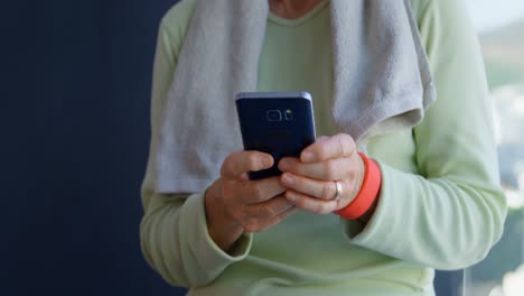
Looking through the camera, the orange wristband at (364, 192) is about 1043 mm away.
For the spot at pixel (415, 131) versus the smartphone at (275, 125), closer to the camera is the smartphone at (275, 125).
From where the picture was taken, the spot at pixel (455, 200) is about 1098 mm away.
